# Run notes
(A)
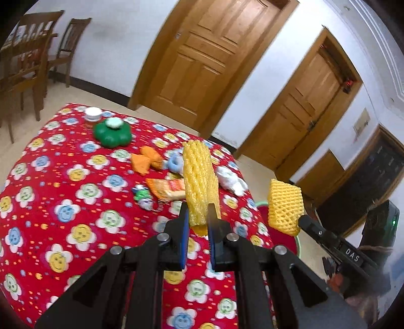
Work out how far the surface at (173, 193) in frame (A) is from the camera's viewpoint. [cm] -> 26 centimeters
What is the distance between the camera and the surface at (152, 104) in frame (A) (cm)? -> 168 centimeters
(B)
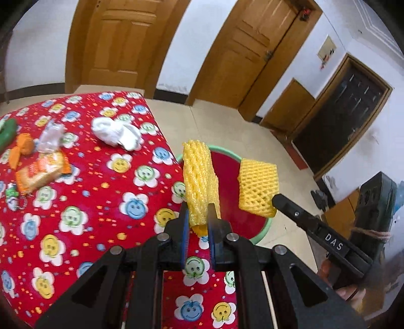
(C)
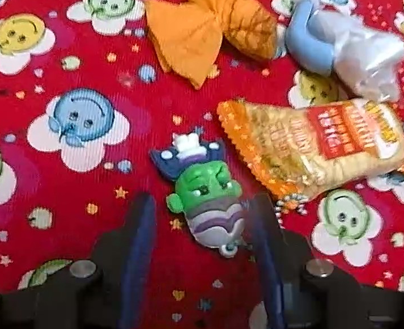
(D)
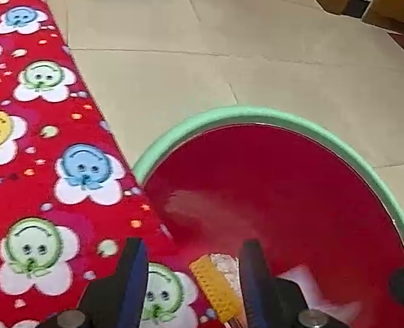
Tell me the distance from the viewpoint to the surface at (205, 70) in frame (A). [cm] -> 143 centimeters
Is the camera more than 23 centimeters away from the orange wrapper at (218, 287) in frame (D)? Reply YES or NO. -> YES
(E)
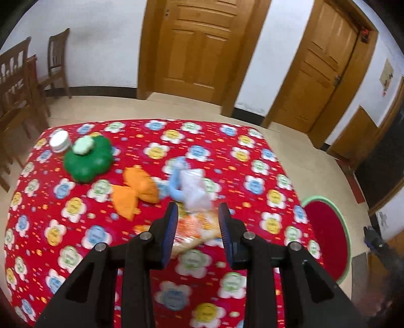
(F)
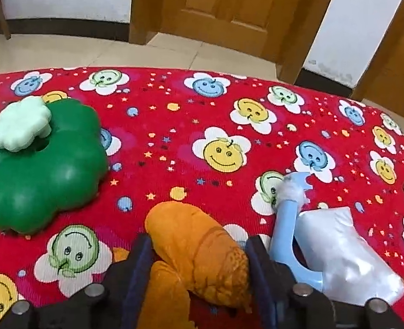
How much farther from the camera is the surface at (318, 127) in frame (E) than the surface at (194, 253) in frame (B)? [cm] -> 140 centimeters
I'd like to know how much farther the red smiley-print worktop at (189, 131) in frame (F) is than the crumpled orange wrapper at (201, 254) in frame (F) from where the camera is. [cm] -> 7 centimeters
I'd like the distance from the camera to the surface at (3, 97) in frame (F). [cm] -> 17 centimeters
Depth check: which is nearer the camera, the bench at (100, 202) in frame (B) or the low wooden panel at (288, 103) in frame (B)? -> the bench
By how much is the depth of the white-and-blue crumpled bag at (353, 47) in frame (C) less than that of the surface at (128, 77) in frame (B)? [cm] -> 116 centimeters
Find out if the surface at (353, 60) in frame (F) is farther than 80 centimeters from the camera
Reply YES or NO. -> YES
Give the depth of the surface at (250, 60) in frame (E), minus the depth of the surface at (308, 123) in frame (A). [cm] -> -68 centimeters
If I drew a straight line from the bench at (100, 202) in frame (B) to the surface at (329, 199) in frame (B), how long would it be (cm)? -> 247 centimeters
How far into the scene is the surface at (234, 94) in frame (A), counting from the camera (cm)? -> 138 centimeters
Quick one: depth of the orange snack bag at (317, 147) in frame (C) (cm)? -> 14 centimeters
